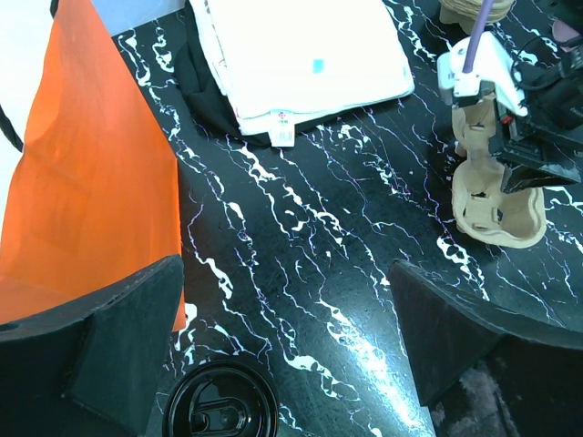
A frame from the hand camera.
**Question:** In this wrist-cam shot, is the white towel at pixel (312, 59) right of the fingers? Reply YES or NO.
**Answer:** YES

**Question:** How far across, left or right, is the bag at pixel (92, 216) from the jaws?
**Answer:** left 112 mm

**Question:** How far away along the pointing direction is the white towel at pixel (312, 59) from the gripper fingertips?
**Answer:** 393 mm

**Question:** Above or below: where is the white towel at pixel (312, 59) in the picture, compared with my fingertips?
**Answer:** above

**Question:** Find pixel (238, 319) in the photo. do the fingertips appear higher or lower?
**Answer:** higher

